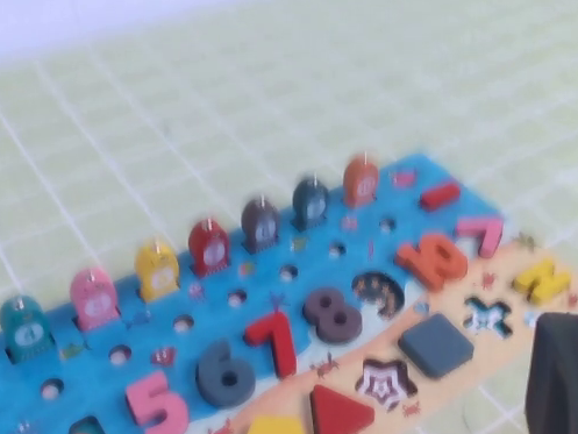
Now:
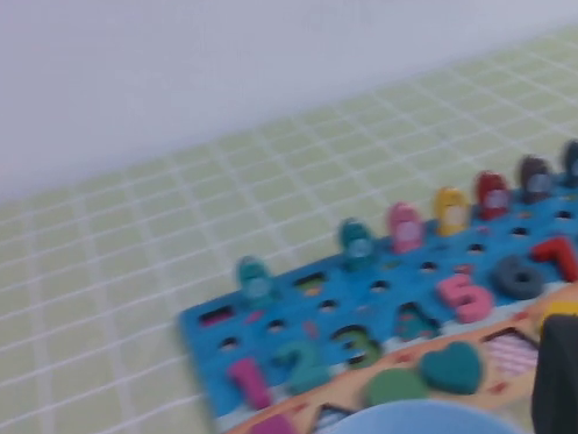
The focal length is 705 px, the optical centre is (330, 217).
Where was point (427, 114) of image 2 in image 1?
[154, 95]
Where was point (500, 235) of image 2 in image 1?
[215, 300]
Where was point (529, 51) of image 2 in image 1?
[282, 11]
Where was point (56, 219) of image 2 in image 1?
out of view
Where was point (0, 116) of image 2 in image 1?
out of view
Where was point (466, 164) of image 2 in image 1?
[192, 180]
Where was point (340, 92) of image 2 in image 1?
[46, 49]
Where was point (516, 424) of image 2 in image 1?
out of view
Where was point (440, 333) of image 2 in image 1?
out of view
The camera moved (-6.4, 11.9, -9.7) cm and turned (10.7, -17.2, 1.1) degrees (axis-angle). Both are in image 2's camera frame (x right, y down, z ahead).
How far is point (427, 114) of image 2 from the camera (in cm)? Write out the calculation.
In image 1: (154, 95)
Lens distortion: small
With the camera's turn undone = (154, 95) rotated by (-10.7, 17.2, -1.1) degrees = (370, 232)
Parallax in y = 232 − 114 = 118 px
Pixels from centre = 232 − 217 = 15 px
Depth = (focal length × move down − pixels from centre × move ahead) ÷ parallax = (705 × 11.9 − 15 × (-9.7)) ÷ 118 = (8389.5 − (-145.5)) ÷ 118 = 8535 ÷ 118 = 72.3 cm
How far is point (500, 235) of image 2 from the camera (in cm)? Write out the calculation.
In image 1: (215, 300)
Lens distortion: small
With the camera's turn undone = (215, 300) rotated by (-10.7, 17.2, -1.1) degrees = (432, 439)
Parallax in y = 439 − 235 = 204 px
Pixels from centre = 439 − 217 = 222 px
Depth = (focal length × move down − pixels from centre × move ahead) ÷ parallax = (705 × 11.9 − 222 × (-9.7)) ÷ 204 = (8389.5 − (-2153.4)) ÷ 204 = 10542.9 ÷ 204 = 51.7 cm
